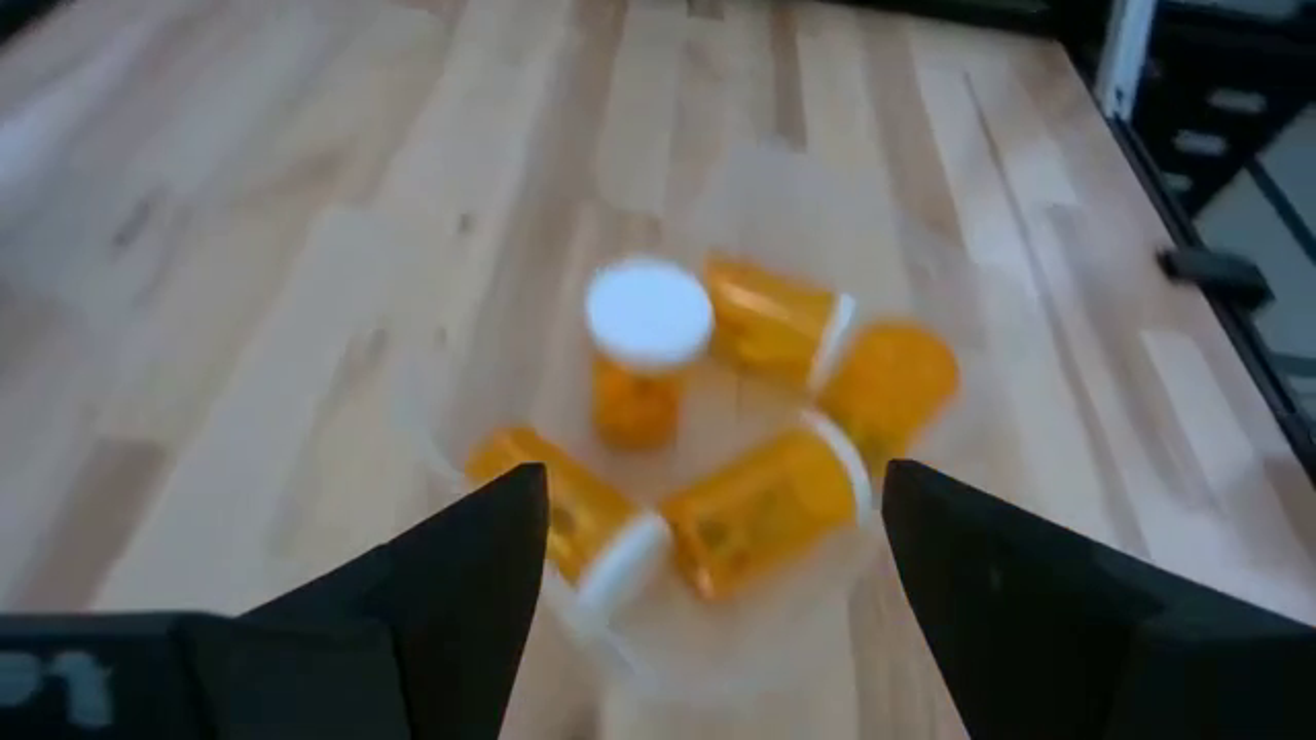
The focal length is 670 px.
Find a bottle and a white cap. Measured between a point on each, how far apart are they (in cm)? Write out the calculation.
Bottle: pixel (751, 516), depth ~ 22.8 cm
White cap: pixel (646, 299), depth ~ 24.1 cm
Difference in the image plane ~ 8.4 cm
Depth difference = 24.1 - 22.8 = 1.3 cm
Straight-line distance = sqrt(difference in the image plane**2 + depth difference**2) = sqrt(8.4**2 + 1.3**2) = 8.5 cm
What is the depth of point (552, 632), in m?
0.240
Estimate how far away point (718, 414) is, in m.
0.303
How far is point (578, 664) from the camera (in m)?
0.234
